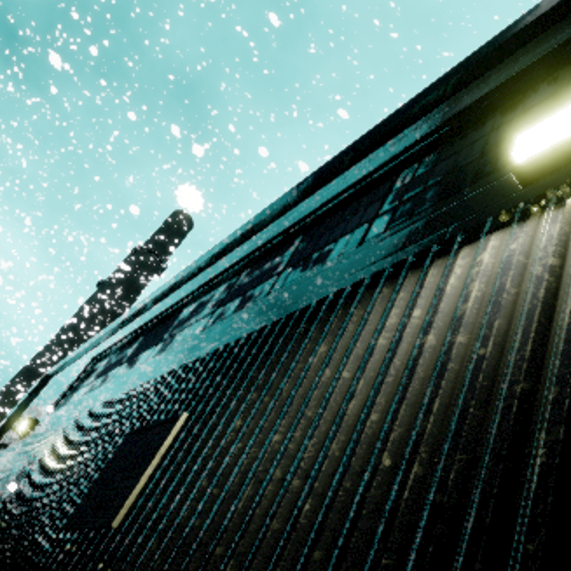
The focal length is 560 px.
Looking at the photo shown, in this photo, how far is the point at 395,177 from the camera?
5.35 metres

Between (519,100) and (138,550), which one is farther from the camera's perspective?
(519,100)

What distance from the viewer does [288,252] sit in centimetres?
612

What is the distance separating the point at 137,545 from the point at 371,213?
10.9 ft

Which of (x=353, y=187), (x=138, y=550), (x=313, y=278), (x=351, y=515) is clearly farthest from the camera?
(x=353, y=187)

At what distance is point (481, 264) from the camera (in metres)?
2.76

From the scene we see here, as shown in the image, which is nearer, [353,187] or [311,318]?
[311,318]

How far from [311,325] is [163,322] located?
528 centimetres

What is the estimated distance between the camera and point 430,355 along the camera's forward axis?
8.06ft

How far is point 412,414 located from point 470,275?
84 cm

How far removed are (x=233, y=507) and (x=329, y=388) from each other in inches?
30.4

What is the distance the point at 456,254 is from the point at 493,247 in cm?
23

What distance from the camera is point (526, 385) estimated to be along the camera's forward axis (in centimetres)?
193

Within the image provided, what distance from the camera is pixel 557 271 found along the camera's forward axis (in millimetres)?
2304

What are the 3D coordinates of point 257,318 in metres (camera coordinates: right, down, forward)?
(-0.24, 0.29, 4.63)

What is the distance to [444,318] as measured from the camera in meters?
2.61

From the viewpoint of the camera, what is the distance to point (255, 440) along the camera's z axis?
2979mm

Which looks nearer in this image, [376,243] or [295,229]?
[376,243]

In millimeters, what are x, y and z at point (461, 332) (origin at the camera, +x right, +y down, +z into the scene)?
(733, 211, 2429)

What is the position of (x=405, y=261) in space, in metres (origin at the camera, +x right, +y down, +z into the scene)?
(0.69, -0.12, 3.40)

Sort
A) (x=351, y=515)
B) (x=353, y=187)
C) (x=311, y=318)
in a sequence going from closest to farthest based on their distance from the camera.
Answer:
(x=351, y=515) → (x=311, y=318) → (x=353, y=187)

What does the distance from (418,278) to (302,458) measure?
1186 millimetres

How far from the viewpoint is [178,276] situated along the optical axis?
8.68 m
